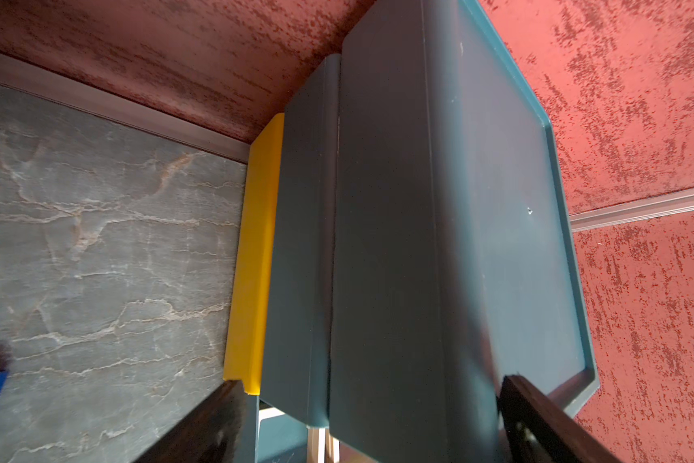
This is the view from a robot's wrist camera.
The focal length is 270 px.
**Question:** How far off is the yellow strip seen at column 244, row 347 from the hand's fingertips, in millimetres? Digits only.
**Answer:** 138

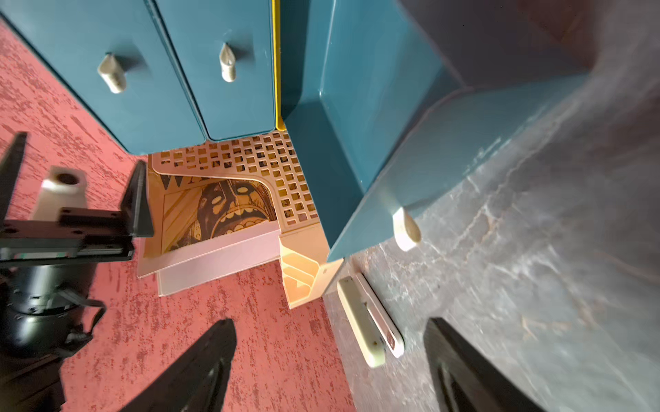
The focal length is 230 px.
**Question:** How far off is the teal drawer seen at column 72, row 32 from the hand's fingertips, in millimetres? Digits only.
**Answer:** 218

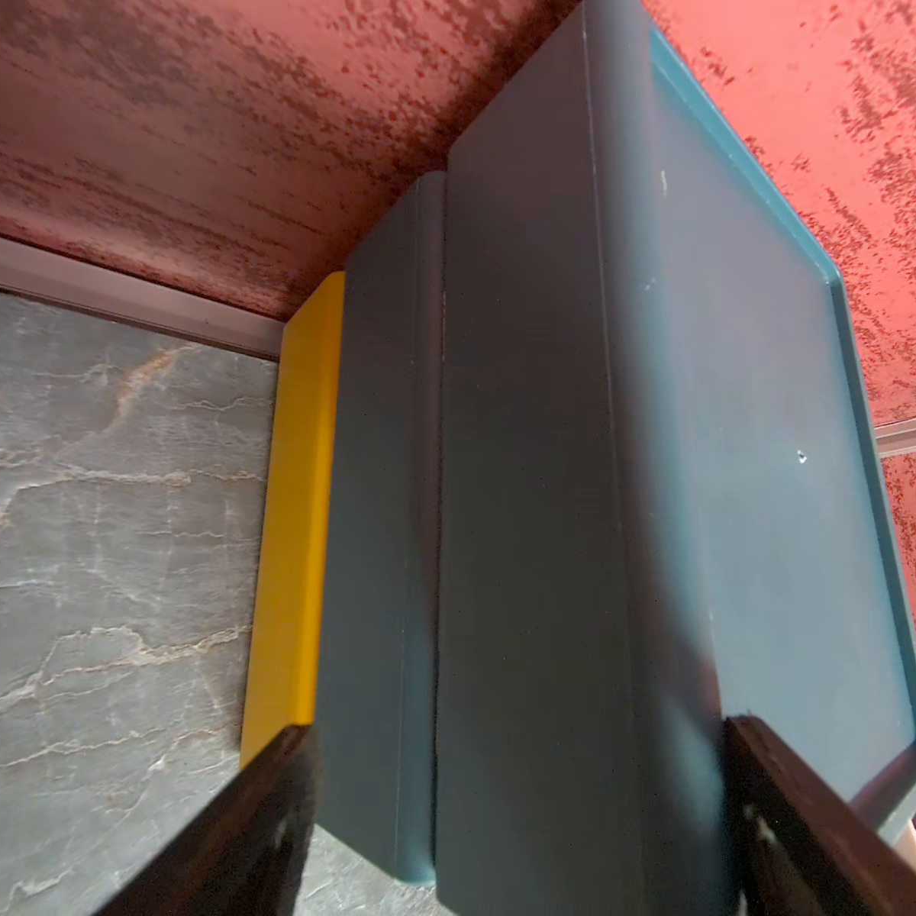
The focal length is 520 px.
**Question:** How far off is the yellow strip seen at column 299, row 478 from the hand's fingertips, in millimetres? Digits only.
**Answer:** 163

